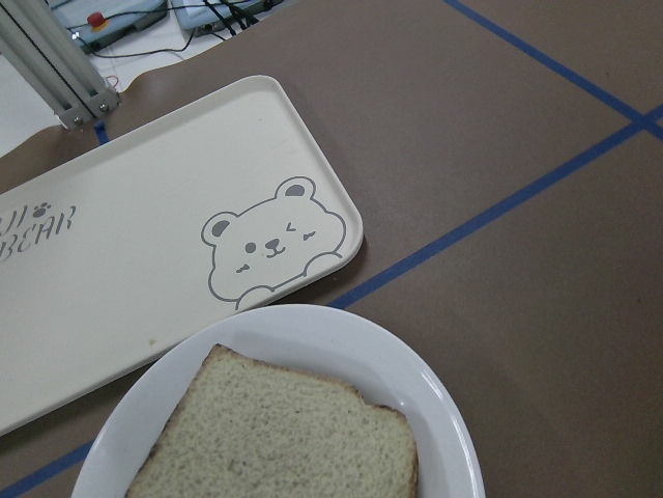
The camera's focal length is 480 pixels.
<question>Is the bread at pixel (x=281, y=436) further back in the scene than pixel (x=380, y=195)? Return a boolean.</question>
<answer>False</answer>
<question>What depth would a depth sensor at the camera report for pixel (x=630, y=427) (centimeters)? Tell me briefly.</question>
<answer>The depth of pixel (x=630, y=427) is 25.4 centimetres.</answer>
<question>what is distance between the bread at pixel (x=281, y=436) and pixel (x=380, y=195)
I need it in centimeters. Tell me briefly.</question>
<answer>Between the bread at pixel (x=281, y=436) and pixel (x=380, y=195), the distance is 20.8 centimetres.</answer>
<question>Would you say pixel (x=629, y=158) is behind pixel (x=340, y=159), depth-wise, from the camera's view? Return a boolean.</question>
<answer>False</answer>
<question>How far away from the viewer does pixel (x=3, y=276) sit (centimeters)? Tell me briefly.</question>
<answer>The distance between the lens and pixel (x=3, y=276) is 43.7 centimetres.</answer>
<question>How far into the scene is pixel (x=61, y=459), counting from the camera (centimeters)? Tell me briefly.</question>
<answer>The camera is separated from pixel (x=61, y=459) by 32.1 centimetres.</answer>
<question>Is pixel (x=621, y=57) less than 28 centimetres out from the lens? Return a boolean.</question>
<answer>False</answer>
